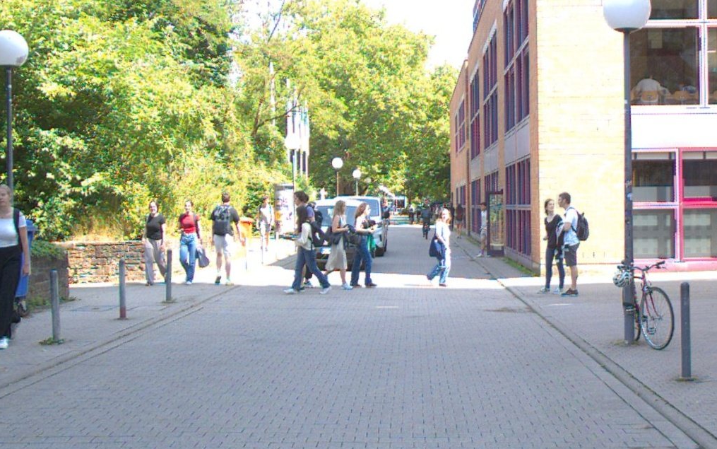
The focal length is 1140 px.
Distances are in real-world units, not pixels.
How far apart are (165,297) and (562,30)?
36.2 feet

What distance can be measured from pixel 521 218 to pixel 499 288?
8807 mm

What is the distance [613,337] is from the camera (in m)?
13.6

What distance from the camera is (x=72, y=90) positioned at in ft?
79.9

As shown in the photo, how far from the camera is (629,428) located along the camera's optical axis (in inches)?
321

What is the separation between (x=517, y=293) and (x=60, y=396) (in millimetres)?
13057

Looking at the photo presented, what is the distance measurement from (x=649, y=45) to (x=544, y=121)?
11.4 metres

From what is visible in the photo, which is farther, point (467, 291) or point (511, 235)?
point (511, 235)

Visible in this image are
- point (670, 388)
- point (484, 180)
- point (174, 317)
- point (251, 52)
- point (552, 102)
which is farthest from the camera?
point (251, 52)

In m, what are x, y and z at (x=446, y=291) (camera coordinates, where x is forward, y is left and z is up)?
(22.70, -1.75, -1.28)

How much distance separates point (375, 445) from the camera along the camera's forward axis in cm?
770

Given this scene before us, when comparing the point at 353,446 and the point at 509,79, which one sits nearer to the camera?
the point at 353,446

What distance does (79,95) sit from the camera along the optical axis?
85.7ft

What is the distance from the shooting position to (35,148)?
2478 centimetres

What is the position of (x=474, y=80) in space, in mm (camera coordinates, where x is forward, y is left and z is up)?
(53066, -5440, 6442)

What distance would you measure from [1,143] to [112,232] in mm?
2879

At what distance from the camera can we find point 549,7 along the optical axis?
25943mm

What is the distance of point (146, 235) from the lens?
2433 centimetres

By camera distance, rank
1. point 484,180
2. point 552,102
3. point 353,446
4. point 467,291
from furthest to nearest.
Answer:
point 484,180
point 552,102
point 467,291
point 353,446

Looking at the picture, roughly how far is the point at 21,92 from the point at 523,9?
41.8ft

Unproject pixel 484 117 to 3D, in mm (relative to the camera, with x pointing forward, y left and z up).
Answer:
(46480, -5184, 4189)

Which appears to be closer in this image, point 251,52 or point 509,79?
point 509,79

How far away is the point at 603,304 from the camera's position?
1846cm
